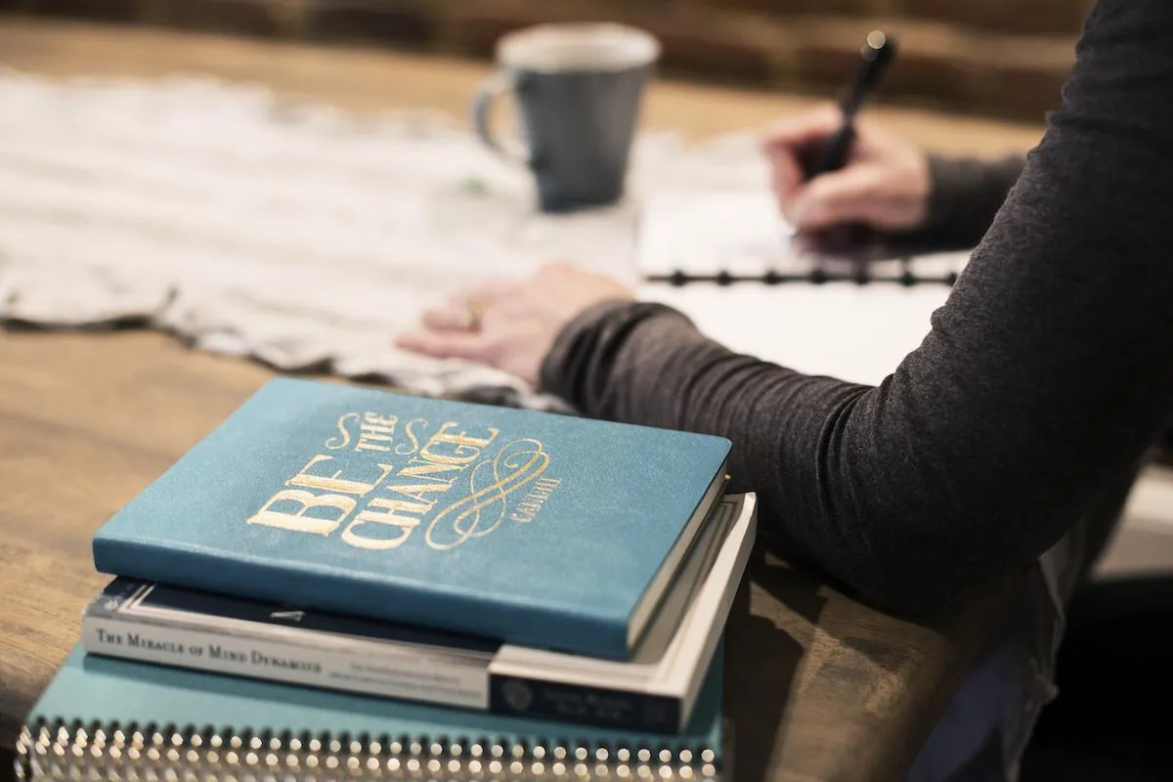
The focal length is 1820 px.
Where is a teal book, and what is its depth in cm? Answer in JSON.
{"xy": [427, 515], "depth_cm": 72.9}
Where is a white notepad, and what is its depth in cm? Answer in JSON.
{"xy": [787, 306], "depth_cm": 95.3}
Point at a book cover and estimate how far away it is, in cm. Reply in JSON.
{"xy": [444, 654], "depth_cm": 69.1}
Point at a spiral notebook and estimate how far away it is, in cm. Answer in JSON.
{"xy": [762, 246], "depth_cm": 103.7}
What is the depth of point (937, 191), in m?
1.033
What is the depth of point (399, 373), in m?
0.927
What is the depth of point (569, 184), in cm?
112.8
